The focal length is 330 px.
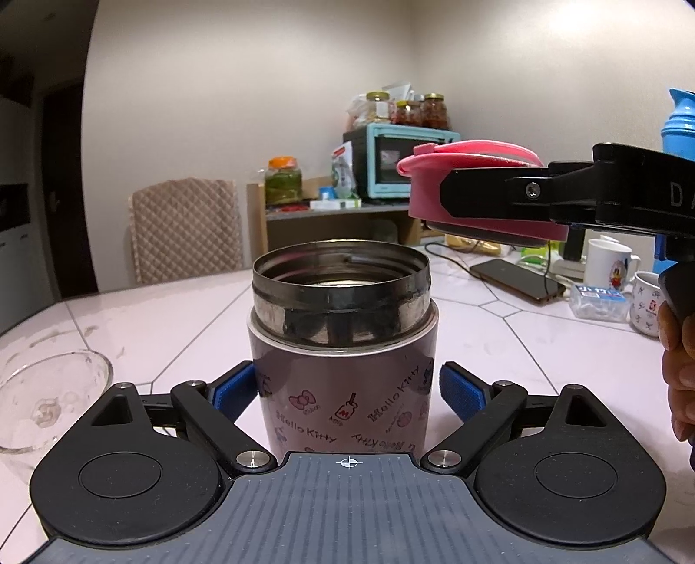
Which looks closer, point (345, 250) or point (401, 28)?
point (345, 250)

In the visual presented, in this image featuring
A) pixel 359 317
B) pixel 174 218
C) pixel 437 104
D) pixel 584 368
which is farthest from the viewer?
pixel 437 104

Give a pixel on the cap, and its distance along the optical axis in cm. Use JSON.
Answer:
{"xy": [435, 191], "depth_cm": 11.9}

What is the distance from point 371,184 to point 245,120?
1.908 ft

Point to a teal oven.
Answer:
(391,165)

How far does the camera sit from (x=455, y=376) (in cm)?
11.7

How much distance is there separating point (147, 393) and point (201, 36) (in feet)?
4.598

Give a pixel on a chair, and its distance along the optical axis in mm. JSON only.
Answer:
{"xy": [187, 230], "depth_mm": 1049}

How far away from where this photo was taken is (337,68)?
3.980ft

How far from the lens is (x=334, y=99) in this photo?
1253 millimetres

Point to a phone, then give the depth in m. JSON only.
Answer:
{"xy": [517, 280], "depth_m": 0.441}

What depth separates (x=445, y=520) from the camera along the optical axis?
4.2 centimetres

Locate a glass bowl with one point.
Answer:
[48, 391]

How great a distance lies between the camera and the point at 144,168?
3.409 ft

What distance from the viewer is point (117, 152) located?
3.181 feet

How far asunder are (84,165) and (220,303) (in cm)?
113.1

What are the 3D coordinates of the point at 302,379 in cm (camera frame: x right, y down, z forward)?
(-1.5, 3.2, 10.7)

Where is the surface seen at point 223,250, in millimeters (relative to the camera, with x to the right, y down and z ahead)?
(-453, -131, 1120)

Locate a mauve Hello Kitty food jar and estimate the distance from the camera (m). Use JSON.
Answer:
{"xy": [343, 373], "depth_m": 0.102}

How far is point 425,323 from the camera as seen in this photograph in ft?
0.371

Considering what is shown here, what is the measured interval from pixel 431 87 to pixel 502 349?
1.452 meters

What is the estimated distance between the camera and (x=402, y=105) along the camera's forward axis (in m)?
1.127
